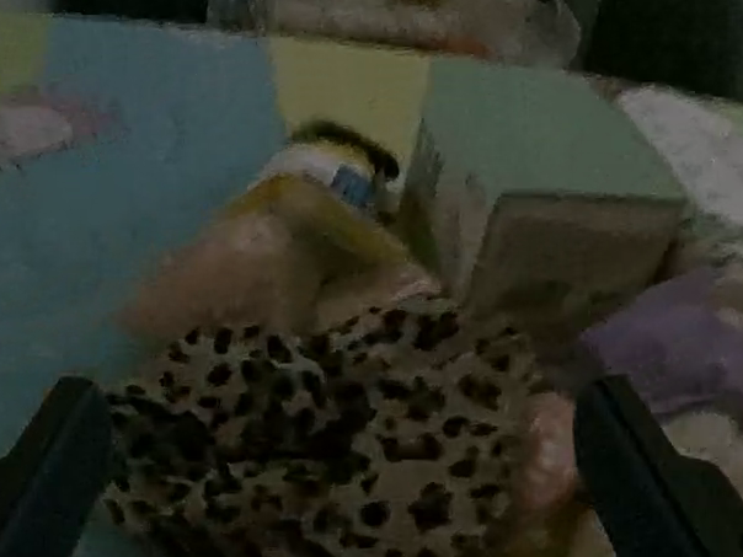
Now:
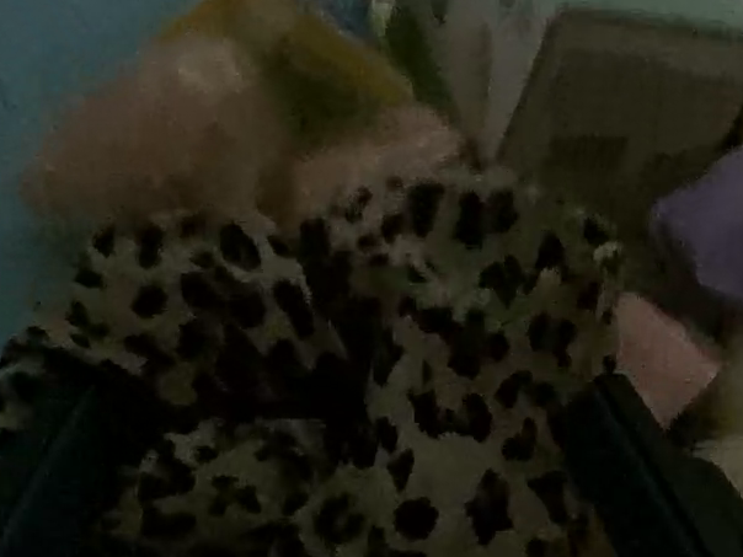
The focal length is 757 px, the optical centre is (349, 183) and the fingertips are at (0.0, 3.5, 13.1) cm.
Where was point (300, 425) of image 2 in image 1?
[311, 463]
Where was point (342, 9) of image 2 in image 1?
[355, 193]
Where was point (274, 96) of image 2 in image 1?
[304, 257]
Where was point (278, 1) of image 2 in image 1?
[305, 189]
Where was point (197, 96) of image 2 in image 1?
[248, 257]
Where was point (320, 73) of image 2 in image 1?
[337, 240]
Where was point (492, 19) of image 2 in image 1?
[461, 199]
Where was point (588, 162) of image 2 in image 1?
[536, 303]
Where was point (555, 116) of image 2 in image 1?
[505, 269]
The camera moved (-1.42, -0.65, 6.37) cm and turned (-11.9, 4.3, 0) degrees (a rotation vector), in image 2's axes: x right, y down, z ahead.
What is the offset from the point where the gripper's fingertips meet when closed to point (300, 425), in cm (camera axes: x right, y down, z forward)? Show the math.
Same point in image 1: (311, 463)
Lens distortion: too large to triangulate
Depth: about 10.7 cm
Right of the camera: about -0.7 cm
Down from the camera: about 3.6 cm
From the fingertips = (right, down, depth) - fingertips = (-0.7, 3.6, 10.7) - (0.0, 3.5, 13.1) = (-0.7, 0.1, -2.4) cm
Between the fingers? yes
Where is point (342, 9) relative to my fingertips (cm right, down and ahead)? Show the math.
Same point in image 1: (355, 193)
Lens distortion: small
Without the rotation = (355, 193) rotated by (11.9, -4.3, 0) degrees = (297, 34)
Shift in x = 297 - 342 = -45 px
Pixels from centre = 297 - 349 = -52 px
Depth = (focal length * move right - pixels from centre * move ahead) / shift = (757 * (-1.42) - (-52) * 6.37) / (-45) = (-1074.94 - (-331.24)) / (-45) = -743.7 / (-45) = 16.5 cm
Right of the camera = (x - centre x) * depth / focal length = (342 - 349) * 16.5 / 757 = -0.2 cm
Down from the camera = (y - centre y) * depth / focal length = (9 - 183) * 16.5 / 757 = -3.8 cm
From the fingertips = (right, down, depth) - fingertips = (-0.2, -3.8, 16.5) - (0.0, 3.5, 13.1) = (-0.2, -7.3, 3.4) cm
Between the fingers? no
